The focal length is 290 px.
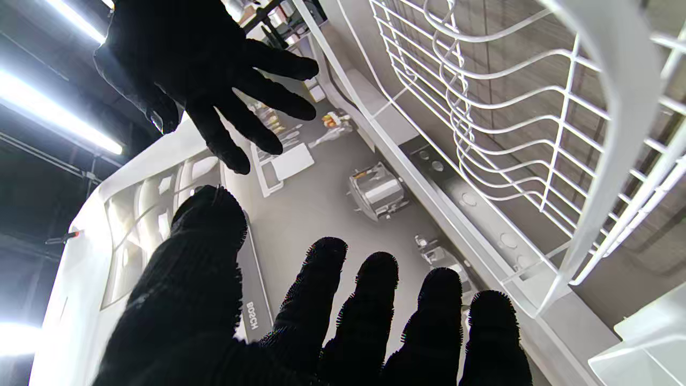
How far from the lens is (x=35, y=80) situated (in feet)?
9.319

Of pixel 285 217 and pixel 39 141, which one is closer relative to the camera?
pixel 285 217

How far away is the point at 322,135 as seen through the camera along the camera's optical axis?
0.748m

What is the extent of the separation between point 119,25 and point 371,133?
21.21 inches

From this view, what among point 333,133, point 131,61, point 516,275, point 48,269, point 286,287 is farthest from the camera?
point 48,269

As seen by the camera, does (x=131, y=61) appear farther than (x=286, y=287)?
No

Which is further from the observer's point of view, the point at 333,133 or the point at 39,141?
the point at 39,141

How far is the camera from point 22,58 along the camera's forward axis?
9.287ft

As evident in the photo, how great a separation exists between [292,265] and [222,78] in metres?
0.375

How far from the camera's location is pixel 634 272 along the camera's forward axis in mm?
248

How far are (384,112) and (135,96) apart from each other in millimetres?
579

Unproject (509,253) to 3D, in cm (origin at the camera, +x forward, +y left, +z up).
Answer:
(45.6, -27.3, -7.6)

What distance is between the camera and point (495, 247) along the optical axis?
467 millimetres

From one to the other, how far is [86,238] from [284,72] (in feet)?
3.451

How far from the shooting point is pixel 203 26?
243 millimetres

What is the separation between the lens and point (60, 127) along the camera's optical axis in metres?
2.822

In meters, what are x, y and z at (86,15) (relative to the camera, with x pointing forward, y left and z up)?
(2.844, 2.460, 1.867)

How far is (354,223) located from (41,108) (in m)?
3.711

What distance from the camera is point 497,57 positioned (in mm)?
244

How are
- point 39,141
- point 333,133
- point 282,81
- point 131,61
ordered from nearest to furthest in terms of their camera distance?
1. point 131,61
2. point 333,133
3. point 282,81
4. point 39,141

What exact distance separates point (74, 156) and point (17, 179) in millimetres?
572

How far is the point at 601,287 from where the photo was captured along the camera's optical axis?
314 millimetres

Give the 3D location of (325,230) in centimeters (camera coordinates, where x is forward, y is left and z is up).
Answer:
(58.0, 1.9, -5.2)
